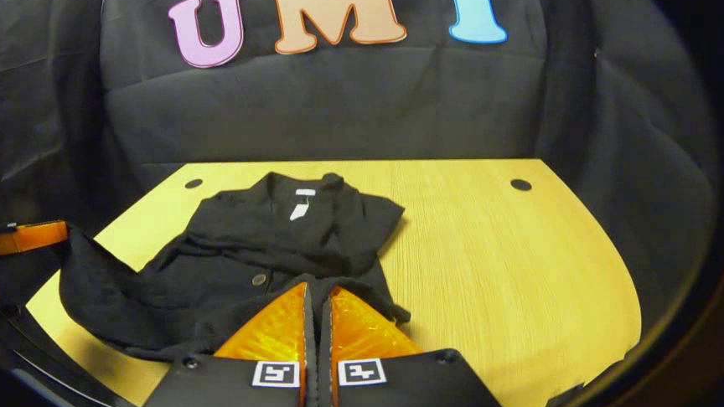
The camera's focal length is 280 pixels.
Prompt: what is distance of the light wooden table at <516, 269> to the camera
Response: 15.3in

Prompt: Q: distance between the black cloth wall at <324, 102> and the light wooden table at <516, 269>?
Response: 25.6in

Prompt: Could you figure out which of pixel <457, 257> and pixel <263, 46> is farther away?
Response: pixel <263, 46>

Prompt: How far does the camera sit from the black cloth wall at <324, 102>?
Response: 28.2in

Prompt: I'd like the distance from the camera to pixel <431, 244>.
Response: 18.0in

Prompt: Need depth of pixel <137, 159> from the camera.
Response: 33.4in

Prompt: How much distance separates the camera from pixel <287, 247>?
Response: 16.1in

